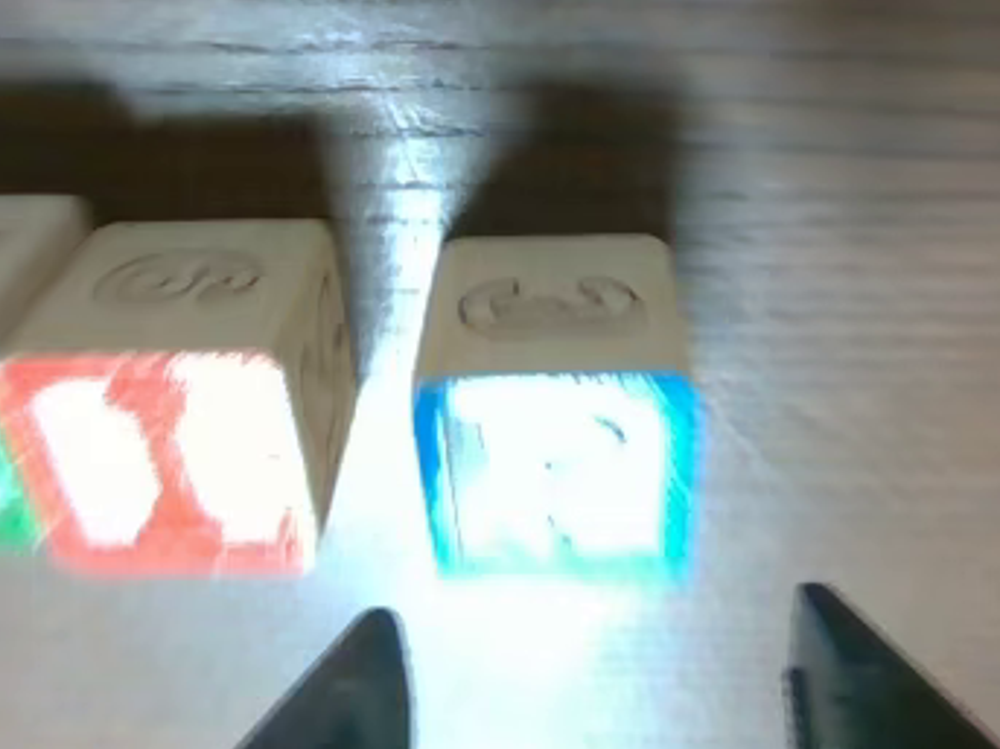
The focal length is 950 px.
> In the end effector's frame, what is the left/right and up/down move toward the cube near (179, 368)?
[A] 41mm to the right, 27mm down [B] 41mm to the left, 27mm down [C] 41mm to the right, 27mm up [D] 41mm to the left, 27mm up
D
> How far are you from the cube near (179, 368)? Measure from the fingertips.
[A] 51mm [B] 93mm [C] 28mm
A
